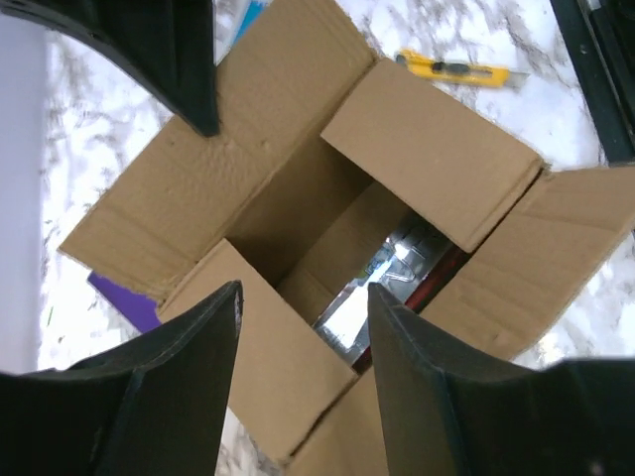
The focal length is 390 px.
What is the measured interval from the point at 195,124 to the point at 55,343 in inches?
16.84

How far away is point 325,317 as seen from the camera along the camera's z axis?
1.095 ft

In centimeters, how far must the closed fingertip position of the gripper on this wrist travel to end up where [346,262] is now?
27.5

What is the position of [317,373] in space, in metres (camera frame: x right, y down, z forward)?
(-0.002, 0.080, 0.237)

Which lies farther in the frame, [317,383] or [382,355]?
[317,383]

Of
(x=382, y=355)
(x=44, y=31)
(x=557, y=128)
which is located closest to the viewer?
(x=382, y=355)

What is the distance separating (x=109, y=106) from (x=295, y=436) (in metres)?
0.55

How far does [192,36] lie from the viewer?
22.4 centimetres

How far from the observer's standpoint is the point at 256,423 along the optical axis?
240 millimetres

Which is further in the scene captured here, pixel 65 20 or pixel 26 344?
pixel 26 344

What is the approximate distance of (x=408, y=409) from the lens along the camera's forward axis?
0.266 ft

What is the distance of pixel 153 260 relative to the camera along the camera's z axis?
0.872ft

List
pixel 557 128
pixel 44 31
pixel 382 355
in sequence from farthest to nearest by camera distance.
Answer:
pixel 44 31 → pixel 557 128 → pixel 382 355

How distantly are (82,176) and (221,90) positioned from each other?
1.344 ft

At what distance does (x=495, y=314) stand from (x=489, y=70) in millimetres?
335

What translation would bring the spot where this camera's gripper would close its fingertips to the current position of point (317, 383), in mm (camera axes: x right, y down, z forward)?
(4, 67, 87)

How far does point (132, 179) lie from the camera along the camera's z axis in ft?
0.80

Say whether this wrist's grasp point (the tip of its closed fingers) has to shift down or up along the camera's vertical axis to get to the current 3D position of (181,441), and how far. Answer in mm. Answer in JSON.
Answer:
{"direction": "down", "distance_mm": 25}

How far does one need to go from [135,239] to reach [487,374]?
0.24 m

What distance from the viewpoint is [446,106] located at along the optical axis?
0.824ft

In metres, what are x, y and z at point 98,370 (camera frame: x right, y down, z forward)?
(-0.039, 0.022, 0.068)

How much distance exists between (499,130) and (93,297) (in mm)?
504

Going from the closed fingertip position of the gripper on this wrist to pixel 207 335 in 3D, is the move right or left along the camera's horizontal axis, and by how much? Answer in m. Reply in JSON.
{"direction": "left", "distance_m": 0.024}

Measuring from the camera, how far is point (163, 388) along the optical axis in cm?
7.6

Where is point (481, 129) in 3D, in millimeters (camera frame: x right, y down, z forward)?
(102, -71, 243)

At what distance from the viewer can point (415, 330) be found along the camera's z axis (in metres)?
0.10
